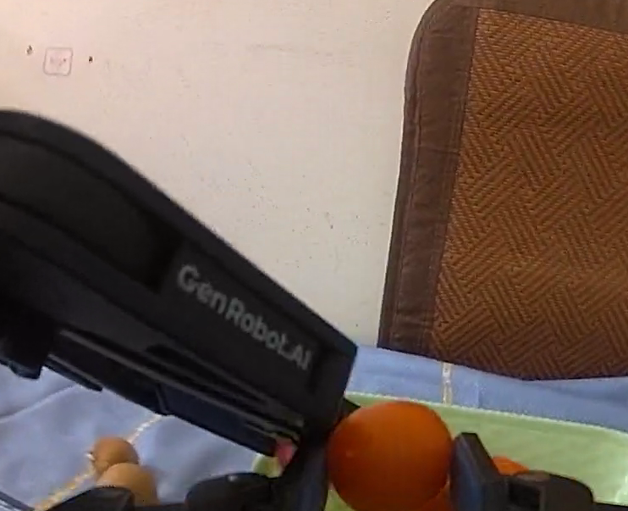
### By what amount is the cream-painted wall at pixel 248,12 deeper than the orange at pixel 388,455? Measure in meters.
0.328 m

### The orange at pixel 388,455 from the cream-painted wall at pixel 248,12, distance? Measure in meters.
0.404 m

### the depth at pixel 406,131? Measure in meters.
0.407 m

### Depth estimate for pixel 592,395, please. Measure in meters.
0.372 m

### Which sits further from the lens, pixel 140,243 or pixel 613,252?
pixel 613,252

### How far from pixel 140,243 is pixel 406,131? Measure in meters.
0.335 m

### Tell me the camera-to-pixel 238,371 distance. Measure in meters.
0.106 m

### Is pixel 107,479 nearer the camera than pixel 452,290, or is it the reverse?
pixel 107,479

